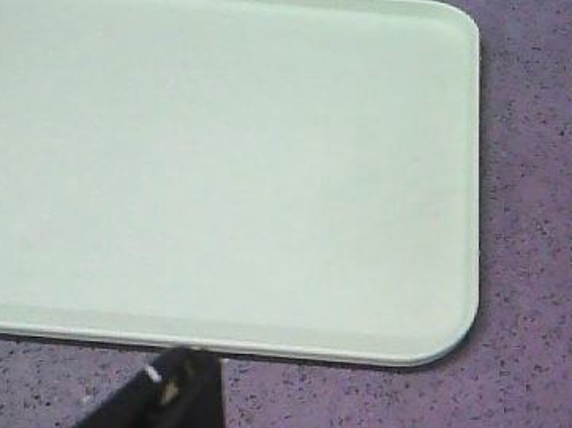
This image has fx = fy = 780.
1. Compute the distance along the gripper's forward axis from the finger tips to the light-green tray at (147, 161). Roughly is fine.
Still 0.28 m.
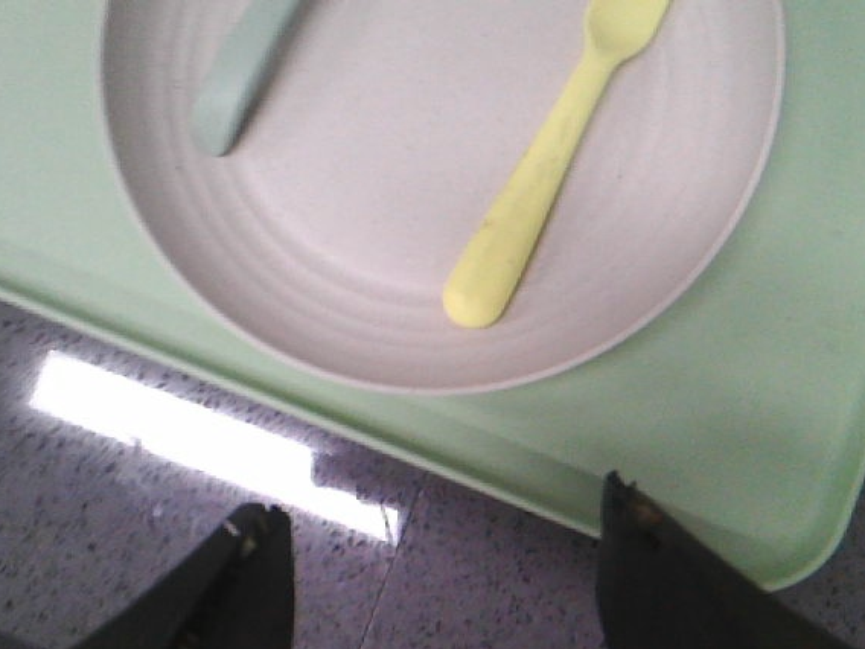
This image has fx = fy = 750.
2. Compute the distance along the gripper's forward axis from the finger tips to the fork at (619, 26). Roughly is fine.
Still 0.20 m.
